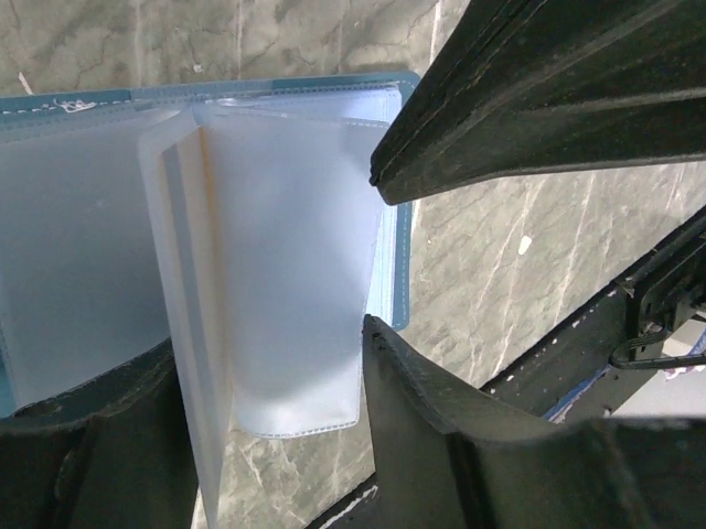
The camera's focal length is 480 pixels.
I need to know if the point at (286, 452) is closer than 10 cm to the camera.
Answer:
no
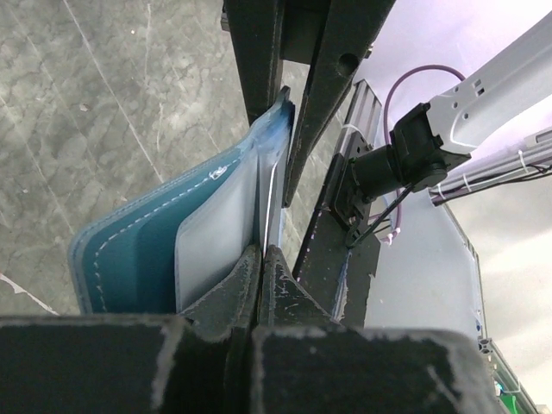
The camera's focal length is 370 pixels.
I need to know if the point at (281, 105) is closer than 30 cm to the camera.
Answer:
yes
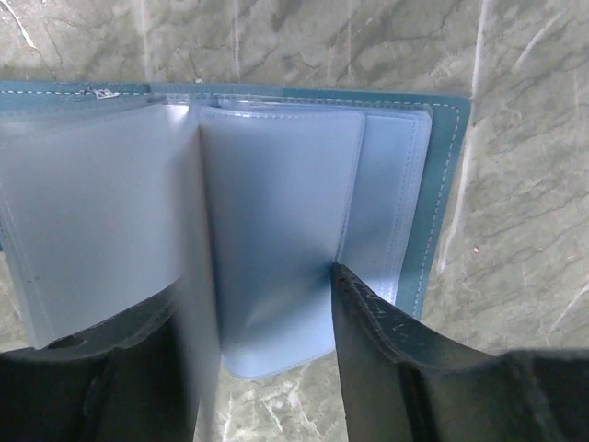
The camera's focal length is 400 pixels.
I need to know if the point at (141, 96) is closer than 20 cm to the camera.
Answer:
yes
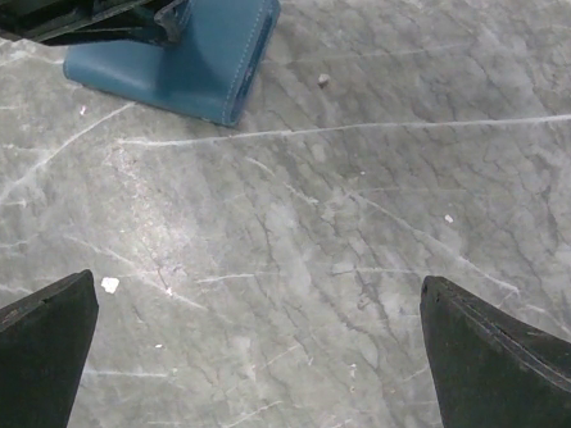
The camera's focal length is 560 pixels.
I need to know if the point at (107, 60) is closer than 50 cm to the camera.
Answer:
yes
